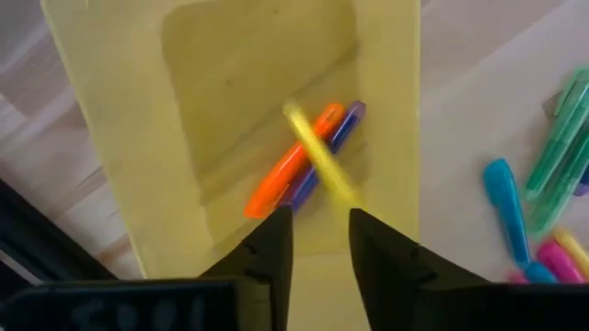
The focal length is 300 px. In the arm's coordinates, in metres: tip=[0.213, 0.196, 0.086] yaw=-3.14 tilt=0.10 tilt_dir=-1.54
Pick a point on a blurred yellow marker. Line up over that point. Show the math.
Blurred yellow marker: at (321, 157)
Going straight down, the gripper lands at: (314, 171)
Error right in the picture: about 0.003 m
Error up in the picture: about 0.009 m
Picture right, in the arm's axes = (cos(yaw), sin(yaw)) = (cos(-3.14), sin(-3.14)) = (-1.000, -0.002)
Picture up, in the arm's axes = (-sin(yaw), cos(yaw)) = (0.002, -1.000)
Move = error right * picture right + error up * picture up = 0.003 * (-1.000, -0.002) + 0.009 * (0.002, -1.000) = (-0.003, -0.009) m
New position = tip + move = (0.213, 0.196) + (-0.003, -0.009) = (0.210, 0.187) m
Distance to move = sqrt((-0.003)^2 + (-0.009)^2) = 0.009 m
Already lined up (within 0.02 m)? 0.009 < 0.02, so yes
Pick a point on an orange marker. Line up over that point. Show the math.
Orange marker: at (294, 165)
Going straight down, the gripper lands at: (314, 171)
Error right in the picture: about -0.013 m
Error up in the picture: about 0.003 m
Picture right, in the arm's axes = (cos(yaw), sin(yaw)) = (cos(-3.14), sin(-3.14)) = (-1.000, -0.002)
Picture up, in the arm's axes = (-sin(yaw), cos(yaw)) = (0.002, -1.000)
Move = error right * picture right + error up * picture up = -0.013 * (-1.000, -0.002) + 0.003 * (0.002, -1.000) = (0.013, -0.003) m
New position = tip + move = (0.213, 0.196) + (0.013, -0.003) = (0.226, 0.193) m
Distance to move = sqrt(0.013^2 + (-0.003)^2) = 0.013 m
Already lined up (within 0.02 m)? 0.013 < 0.02, so yes
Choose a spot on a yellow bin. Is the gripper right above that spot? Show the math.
Yellow bin: at (230, 109)
Going straight down, the gripper lands at: (314, 171)
Error right in the picture: about -0.050 m
Error up in the picture: about 0.036 m
Picture right, in the arm's axes = (cos(yaw), sin(yaw)) = (cos(-3.14), sin(-3.14)) = (-1.000, -0.002)
Picture up, in the arm's axes = (-sin(yaw), cos(yaw)) = (0.002, -1.000)
Move = error right * picture right + error up * picture up = -0.050 * (-1.000, -0.002) + 0.036 * (0.002, -1.000) = (0.050, -0.036) m
New position = tip + move = (0.213, 0.196) + (0.050, -0.036) = (0.263, 0.160) m
Distance to move = sqrt(0.050^2 + (-0.036)^2) = 0.062 m
Lined up (within 0.02 m)? 0.062 >= 0.02, so no
